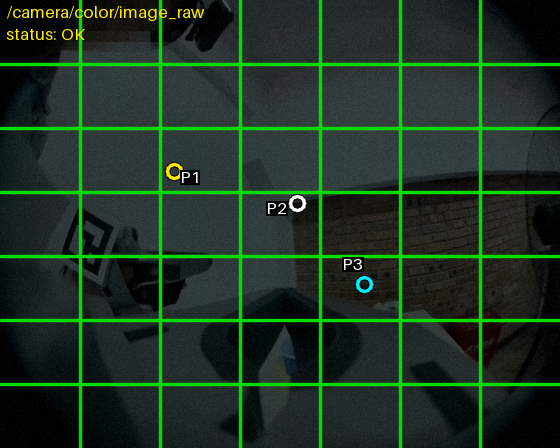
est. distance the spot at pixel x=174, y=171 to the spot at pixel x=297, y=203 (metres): 0.776
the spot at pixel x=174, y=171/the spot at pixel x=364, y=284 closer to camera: spot at pixel x=174, y=171
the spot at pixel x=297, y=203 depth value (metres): 0.979
